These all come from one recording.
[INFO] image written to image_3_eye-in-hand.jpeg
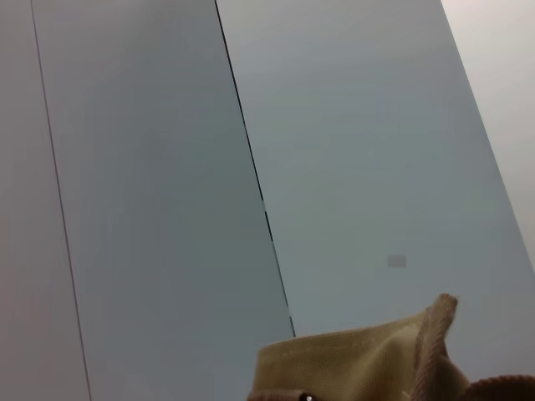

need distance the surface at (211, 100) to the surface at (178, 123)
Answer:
9.9 cm
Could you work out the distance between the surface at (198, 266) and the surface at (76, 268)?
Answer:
17.1 cm
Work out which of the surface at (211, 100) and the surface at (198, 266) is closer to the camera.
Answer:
The surface at (198, 266)
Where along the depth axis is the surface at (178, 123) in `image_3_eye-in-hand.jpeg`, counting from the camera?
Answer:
72.6 cm
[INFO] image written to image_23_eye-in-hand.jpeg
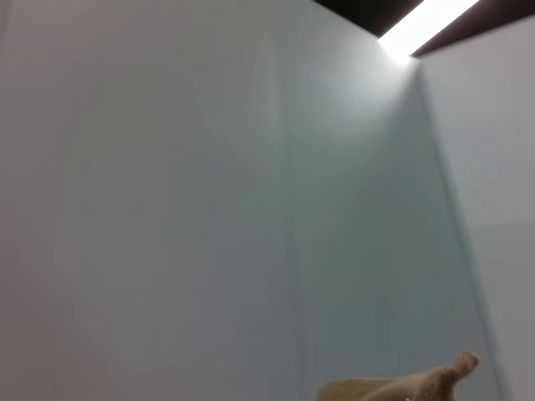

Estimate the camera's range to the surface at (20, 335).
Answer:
42.3 cm
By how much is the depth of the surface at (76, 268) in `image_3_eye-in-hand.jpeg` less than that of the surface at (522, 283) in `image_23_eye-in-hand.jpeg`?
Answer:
24.8 cm
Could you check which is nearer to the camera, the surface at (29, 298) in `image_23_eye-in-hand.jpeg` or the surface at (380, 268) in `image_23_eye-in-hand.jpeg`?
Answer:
The surface at (29, 298) in `image_23_eye-in-hand.jpeg`
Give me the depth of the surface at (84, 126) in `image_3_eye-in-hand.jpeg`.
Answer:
59.9 cm
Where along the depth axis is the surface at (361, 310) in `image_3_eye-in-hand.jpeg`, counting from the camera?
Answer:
74.4 cm
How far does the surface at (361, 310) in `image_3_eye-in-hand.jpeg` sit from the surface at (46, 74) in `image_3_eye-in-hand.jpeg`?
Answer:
51.8 cm
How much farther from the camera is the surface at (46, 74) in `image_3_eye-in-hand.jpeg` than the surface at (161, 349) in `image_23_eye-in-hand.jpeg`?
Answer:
9.0 cm
